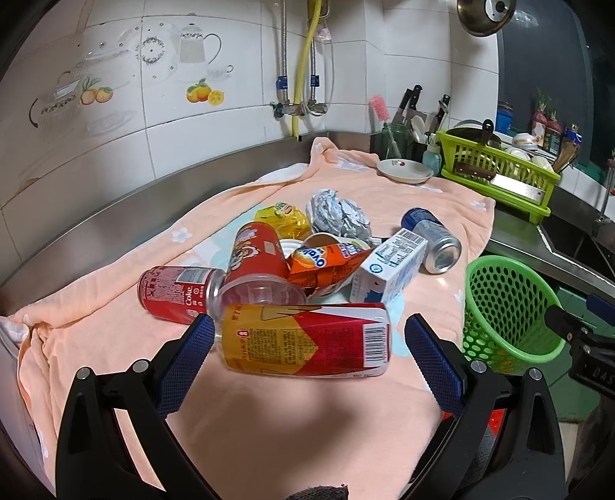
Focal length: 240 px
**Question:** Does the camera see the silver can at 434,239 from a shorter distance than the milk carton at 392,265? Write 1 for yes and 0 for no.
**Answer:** 0

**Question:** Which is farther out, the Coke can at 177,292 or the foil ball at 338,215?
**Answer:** the foil ball

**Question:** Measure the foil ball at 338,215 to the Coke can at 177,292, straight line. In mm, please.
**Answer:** around 220 millimeters

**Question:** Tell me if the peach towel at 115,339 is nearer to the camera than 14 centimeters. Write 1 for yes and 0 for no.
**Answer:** 0

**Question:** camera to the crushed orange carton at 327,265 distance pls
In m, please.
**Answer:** around 0.201 meters

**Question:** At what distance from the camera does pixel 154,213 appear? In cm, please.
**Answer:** around 38.5 centimeters

